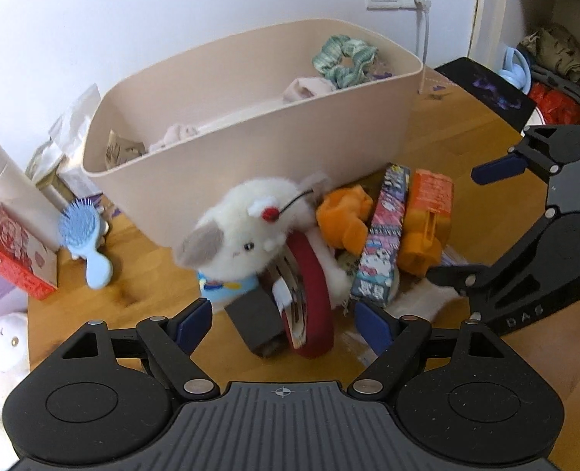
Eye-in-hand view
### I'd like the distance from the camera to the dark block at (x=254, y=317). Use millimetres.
196 mm

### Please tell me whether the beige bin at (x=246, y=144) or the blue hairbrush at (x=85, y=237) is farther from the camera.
The blue hairbrush

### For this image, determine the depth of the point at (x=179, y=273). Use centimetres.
26.0 cm

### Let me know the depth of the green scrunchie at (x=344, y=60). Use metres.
0.262 m

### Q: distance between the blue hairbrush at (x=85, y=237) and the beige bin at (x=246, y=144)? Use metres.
0.224 m

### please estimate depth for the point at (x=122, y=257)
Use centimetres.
27.4 cm

